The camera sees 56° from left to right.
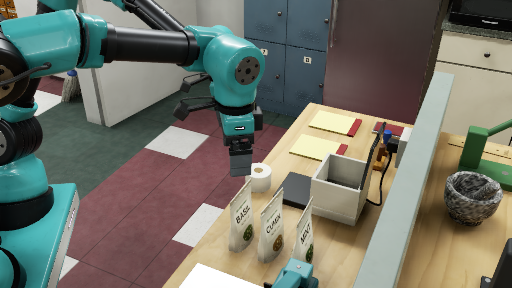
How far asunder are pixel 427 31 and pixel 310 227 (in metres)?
1.716

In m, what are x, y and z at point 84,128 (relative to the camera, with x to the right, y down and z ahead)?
(-1.154, -0.104, 3.240)

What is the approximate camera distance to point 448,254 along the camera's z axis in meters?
1.102

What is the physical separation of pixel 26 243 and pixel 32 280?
0.132m

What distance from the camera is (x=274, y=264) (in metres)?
1.073

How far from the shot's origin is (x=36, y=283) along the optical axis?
3.586 feet

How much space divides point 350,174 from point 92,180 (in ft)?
6.314

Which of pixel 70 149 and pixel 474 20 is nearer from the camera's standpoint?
pixel 474 20

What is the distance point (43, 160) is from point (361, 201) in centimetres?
233.8

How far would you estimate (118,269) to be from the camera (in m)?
2.206

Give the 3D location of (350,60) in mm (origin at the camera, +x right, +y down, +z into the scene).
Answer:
(524, -463, 2669)

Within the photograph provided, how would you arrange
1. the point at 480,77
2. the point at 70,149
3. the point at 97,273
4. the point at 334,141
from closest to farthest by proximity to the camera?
the point at 334,141
the point at 97,273
the point at 480,77
the point at 70,149

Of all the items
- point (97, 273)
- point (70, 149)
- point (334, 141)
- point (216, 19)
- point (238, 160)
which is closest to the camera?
point (238, 160)

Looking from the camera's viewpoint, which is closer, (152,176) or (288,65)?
(152,176)

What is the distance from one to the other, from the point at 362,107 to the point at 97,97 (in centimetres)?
170.6

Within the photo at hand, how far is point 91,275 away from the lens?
7.136 feet

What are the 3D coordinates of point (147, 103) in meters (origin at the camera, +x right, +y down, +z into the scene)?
(-0.779, -0.291, 3.459)

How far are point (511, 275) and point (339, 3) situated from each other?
6.279 feet

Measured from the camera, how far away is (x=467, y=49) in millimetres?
2379

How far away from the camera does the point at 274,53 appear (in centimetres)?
318.7

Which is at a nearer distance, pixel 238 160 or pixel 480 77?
pixel 238 160

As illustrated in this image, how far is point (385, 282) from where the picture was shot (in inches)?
30.63

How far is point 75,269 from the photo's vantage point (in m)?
2.204
